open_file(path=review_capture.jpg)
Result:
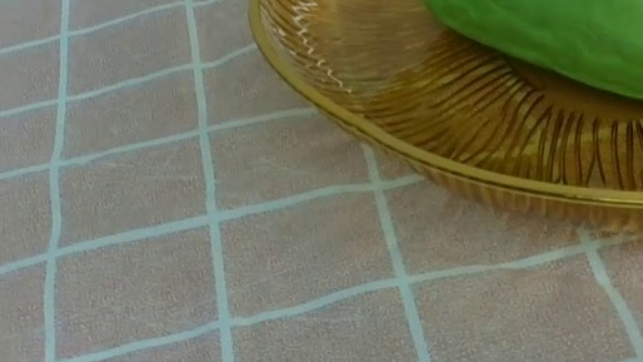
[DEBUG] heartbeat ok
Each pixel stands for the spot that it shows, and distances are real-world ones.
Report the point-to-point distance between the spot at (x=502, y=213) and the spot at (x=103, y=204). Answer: 4.6 inches or so.
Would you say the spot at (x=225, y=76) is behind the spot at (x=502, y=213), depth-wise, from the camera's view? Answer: Yep
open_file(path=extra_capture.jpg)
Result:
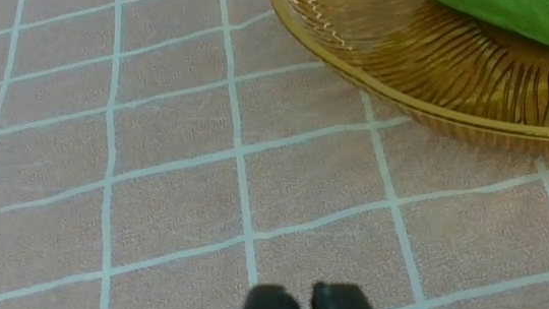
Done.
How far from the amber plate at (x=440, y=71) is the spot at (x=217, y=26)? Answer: I get 4.0 inches.
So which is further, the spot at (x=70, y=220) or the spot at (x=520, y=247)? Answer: Looks like the spot at (x=70, y=220).
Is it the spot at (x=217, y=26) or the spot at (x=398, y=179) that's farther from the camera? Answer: That would be the spot at (x=217, y=26).
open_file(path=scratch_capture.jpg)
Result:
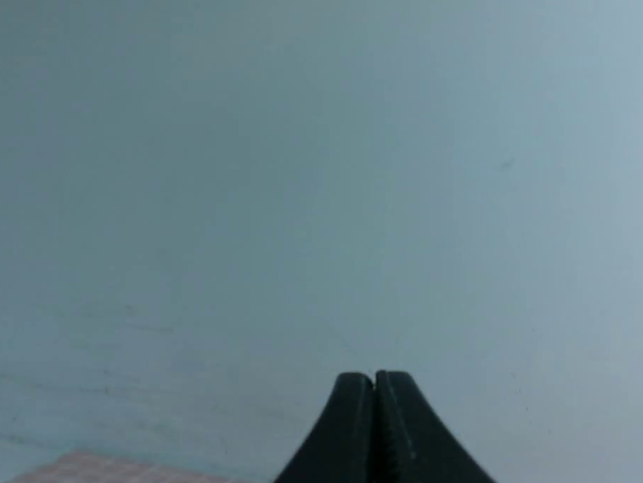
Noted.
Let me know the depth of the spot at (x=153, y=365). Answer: Close to 19.6 inches.
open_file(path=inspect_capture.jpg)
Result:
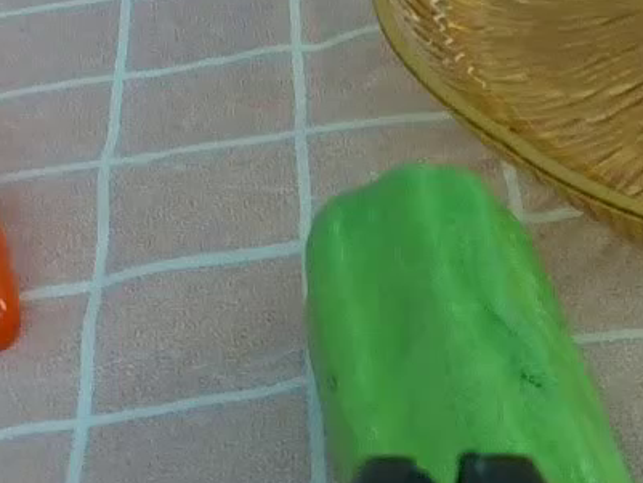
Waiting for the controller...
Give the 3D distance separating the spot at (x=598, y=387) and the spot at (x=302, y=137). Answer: About 4.2 inches apart.
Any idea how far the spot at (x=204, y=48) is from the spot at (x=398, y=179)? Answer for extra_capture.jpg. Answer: roughly 4.5 inches
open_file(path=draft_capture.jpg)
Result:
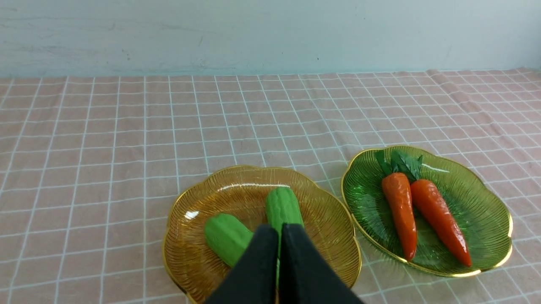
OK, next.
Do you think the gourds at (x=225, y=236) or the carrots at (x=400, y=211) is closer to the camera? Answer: The gourds sit closer.
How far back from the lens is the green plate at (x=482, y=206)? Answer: 23.2 inches.
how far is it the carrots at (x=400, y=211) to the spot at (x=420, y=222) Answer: About 2.1 inches.
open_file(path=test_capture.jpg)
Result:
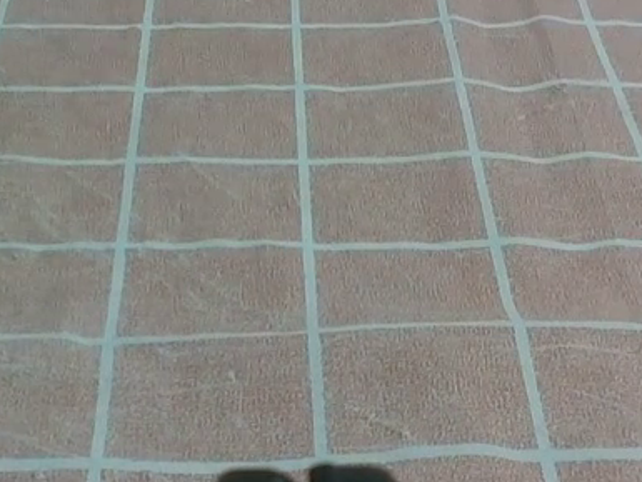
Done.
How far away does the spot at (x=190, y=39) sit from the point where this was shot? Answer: That's 17.9 inches.
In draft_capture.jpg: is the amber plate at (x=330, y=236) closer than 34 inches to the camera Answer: Yep
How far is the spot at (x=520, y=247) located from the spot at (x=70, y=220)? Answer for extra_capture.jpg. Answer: Around 5.8 inches.
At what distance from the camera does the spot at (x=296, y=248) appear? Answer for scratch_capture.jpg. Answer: Estimated at 18.4 inches.
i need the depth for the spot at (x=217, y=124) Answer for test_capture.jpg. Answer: I'd estimate 16.4 inches.
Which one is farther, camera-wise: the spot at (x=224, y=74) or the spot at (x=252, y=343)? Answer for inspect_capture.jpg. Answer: The spot at (x=224, y=74) lies farther out.
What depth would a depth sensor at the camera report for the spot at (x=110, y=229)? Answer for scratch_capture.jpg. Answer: Around 19.3 inches.
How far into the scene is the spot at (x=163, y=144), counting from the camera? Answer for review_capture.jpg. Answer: Depth: 13.7 inches.
